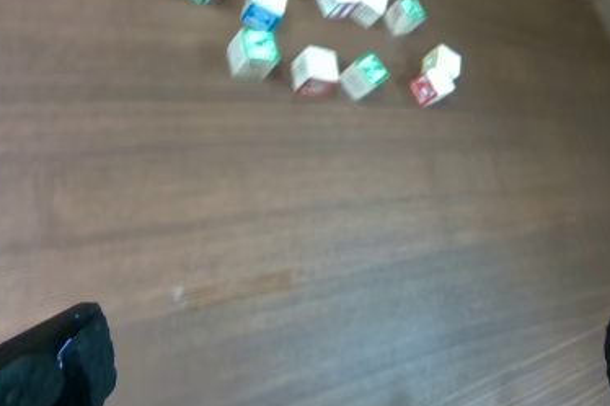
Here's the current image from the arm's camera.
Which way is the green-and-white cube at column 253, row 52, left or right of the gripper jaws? Confirmed: left.
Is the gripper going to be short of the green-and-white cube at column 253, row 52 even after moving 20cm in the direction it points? Yes.
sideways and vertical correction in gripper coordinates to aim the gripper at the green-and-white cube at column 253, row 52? Move 9.2cm left and 5.1cm down.
